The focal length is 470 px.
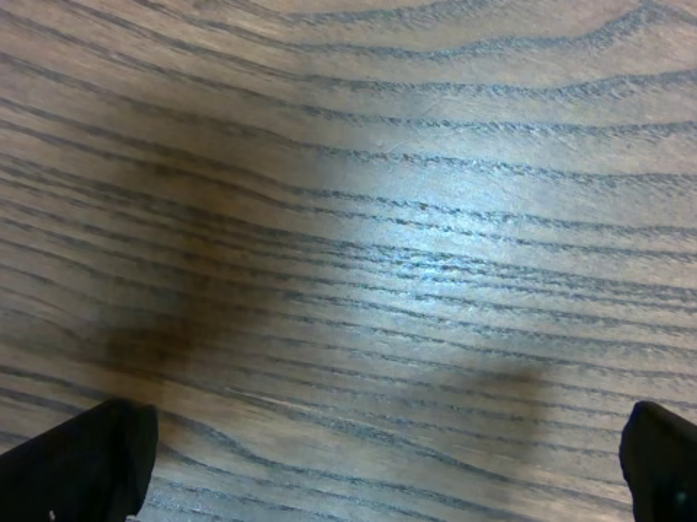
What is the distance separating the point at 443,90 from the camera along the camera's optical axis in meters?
0.111

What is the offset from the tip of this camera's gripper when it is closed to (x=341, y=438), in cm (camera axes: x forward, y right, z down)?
(2.0, -0.5, 0.9)

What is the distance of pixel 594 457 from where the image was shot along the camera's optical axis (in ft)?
0.395

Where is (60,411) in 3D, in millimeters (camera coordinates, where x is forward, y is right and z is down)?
(109, -65, 34)

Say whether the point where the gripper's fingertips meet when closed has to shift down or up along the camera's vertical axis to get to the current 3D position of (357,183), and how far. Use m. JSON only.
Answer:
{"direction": "up", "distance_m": 0.052}

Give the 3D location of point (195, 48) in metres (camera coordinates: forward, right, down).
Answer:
(0.106, -0.034, -0.047)

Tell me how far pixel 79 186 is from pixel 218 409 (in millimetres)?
59

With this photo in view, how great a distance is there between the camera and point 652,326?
0.119 metres

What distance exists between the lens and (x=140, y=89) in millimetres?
105

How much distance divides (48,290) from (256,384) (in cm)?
5.0

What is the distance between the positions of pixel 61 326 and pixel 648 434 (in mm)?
122

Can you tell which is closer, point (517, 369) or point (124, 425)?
point (124, 425)

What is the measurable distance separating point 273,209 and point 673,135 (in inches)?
4.05

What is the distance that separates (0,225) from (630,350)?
0.153 metres

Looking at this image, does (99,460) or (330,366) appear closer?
(99,460)

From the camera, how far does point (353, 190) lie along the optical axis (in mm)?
111

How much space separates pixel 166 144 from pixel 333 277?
0.048 meters

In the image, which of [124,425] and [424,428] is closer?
[124,425]

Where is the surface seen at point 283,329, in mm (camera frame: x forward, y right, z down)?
(112, -15, 16)

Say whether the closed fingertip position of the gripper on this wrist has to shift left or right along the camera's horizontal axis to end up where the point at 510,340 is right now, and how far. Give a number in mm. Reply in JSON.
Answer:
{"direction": "right", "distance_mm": 37}

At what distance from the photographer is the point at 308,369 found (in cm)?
11.3

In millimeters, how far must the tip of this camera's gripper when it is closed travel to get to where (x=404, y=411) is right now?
23

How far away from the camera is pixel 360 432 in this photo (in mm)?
115

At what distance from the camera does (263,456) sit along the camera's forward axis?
4.46 inches

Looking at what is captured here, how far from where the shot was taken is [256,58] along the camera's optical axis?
107 millimetres
